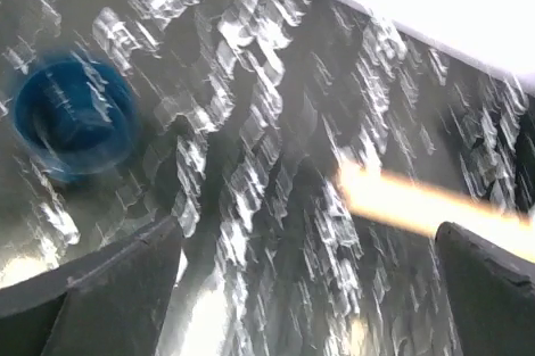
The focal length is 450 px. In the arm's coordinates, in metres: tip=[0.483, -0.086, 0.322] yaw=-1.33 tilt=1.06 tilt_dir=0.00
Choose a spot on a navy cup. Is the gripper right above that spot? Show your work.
Navy cup: pixel (73, 113)
Going straight down, the gripper lands at: (190, 231)
Gap right in the picture ≈ -0.108 m
Gap up in the picture ≈ 0.102 m
Picture right, in the arm's axes = (cos(yaw), sin(yaw)) = (cos(-1.33), sin(-1.33)) = (0.238, -0.971)
Picture up, in the arm's axes = (-sin(yaw), cos(yaw)) = (0.971, 0.238)
Move = gap right * picture right + gap up * picture up = -0.108 * (0.238, -0.971) + 0.102 * (0.971, 0.238) = (0.073, 0.129) m
Target = tip + move = (0.483, -0.086) + (0.073, 0.129) = (0.556, 0.043) m
Length of the move = sqrt(0.073^2 + 0.129^2) = 0.148 m
Lined up (within 0.02 m)? 0.148 >= 0.02, so no
